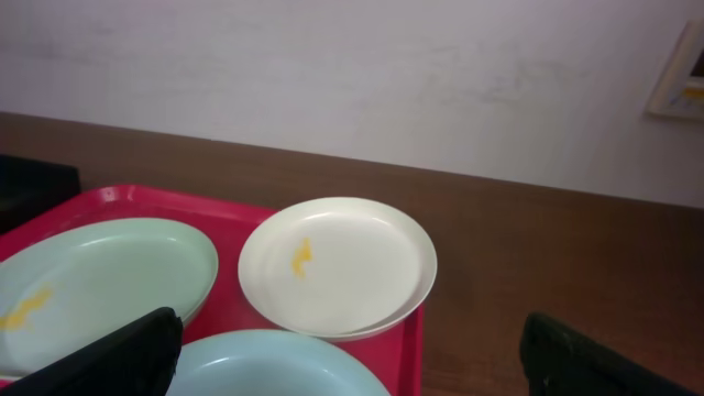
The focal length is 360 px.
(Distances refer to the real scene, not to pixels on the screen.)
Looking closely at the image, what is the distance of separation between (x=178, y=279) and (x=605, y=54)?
62.3 centimetres

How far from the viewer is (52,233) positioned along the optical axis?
0.371 metres

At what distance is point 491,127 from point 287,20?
36.4 centimetres

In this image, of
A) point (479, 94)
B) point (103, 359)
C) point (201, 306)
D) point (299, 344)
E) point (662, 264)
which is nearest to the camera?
point (103, 359)

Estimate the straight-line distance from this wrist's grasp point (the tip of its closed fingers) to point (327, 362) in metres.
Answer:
0.177

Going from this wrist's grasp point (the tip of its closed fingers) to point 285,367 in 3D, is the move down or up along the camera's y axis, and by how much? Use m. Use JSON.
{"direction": "down", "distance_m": 0.089}

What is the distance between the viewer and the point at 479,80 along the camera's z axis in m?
0.548

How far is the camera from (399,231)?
0.389 m

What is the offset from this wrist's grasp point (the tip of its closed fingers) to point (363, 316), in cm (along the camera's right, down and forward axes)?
(1.3, 6.8, 21.2)

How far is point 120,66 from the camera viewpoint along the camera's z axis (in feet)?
2.059

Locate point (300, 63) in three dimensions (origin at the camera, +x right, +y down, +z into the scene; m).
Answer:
(-0.078, -0.216, 0.577)

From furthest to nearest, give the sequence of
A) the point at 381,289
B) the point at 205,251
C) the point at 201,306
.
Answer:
the point at 205,251, the point at 381,289, the point at 201,306

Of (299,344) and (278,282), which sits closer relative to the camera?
(299,344)

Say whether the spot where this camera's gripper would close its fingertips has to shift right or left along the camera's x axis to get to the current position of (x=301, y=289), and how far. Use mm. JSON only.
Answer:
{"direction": "left", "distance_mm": 43}

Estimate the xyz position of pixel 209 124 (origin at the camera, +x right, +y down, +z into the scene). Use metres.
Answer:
(-0.255, -0.132, 0.653)

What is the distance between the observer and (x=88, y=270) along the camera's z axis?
33.3cm

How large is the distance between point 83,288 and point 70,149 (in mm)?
380

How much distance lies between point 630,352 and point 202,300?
37.0cm

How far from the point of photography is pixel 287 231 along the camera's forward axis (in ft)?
1.275

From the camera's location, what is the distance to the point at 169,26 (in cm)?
58.2

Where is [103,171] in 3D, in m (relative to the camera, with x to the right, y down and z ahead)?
(-0.362, -0.038, 0.523)

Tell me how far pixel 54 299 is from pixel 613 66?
2.374 ft

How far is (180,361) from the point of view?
0.241 m

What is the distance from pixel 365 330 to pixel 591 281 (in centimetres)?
27.7

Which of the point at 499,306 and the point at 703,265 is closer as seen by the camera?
the point at 499,306

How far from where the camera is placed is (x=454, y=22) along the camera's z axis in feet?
1.696

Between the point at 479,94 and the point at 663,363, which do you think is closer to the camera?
the point at 663,363
